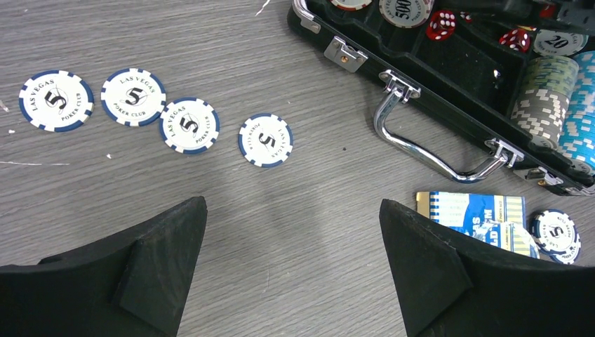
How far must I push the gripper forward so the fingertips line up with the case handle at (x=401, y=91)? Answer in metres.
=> 0.104 metres
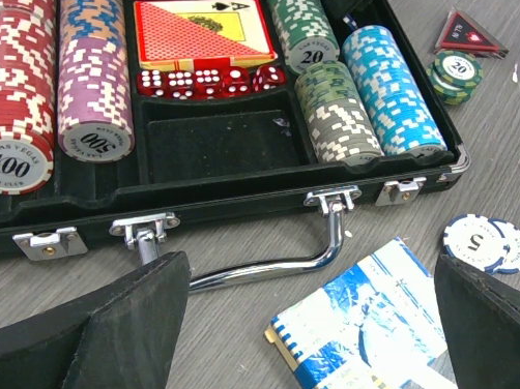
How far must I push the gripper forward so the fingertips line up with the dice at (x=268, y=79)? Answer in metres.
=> 0.184 metres
